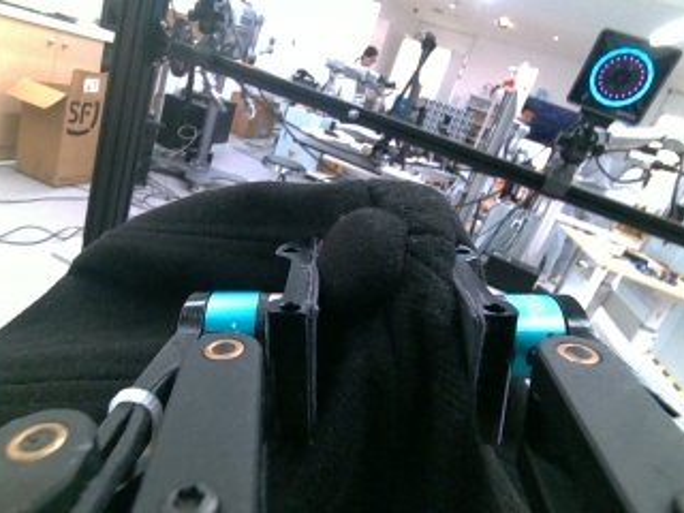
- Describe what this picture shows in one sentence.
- A robotic gripper with black jaws and bright blue parts holds a piece of black fabric in a cluttered lab or workshop.
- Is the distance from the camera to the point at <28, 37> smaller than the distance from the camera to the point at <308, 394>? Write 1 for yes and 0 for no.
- 0
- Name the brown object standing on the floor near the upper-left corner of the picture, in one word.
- Box
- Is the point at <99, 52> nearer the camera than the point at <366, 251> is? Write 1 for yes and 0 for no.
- 0
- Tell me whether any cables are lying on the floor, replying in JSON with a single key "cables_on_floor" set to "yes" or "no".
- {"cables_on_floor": "yes"}
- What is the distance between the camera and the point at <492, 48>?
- 18 feet
